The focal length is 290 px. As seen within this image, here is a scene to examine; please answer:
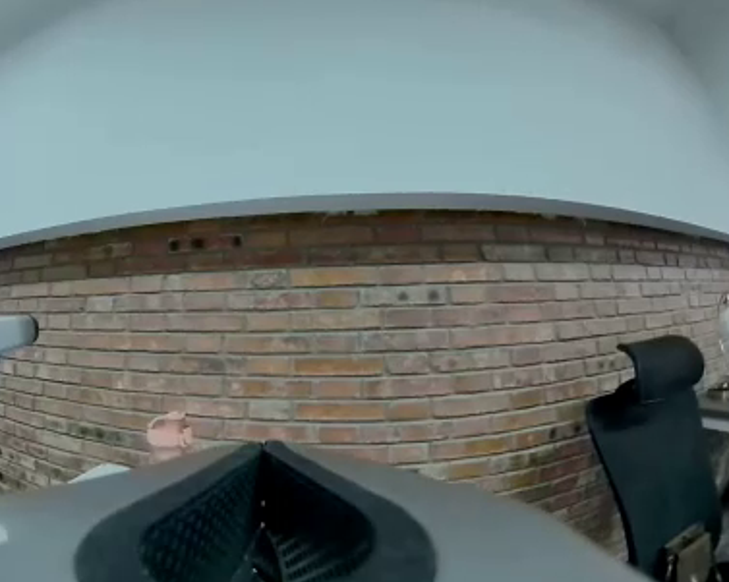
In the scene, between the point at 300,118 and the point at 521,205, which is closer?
the point at 300,118

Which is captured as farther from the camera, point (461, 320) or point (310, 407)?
point (461, 320)

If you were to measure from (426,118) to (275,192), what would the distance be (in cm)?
48.1

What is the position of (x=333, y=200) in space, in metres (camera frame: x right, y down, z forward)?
(-0.071, -0.230, 0.731)

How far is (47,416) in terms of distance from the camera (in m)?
0.55

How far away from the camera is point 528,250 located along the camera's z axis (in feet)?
3.07

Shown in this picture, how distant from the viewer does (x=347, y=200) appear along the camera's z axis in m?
0.74

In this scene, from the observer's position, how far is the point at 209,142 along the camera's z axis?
2.213 ft

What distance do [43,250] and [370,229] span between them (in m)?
1.17

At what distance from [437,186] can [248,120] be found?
53.7cm

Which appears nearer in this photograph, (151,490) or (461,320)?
(151,490)

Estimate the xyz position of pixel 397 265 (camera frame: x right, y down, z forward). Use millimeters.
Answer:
(92, -69, 844)

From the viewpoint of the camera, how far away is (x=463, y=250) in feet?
2.92

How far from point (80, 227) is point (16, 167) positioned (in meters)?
0.49

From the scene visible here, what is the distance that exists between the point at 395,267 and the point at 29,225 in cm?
117.1

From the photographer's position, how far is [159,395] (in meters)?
0.66

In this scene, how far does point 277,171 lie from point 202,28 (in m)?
0.75

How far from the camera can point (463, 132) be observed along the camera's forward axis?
812 millimetres

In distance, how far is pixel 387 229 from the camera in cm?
85.7

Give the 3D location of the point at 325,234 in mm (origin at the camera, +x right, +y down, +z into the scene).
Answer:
(-104, -159, 821)

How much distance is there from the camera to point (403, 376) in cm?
79.7
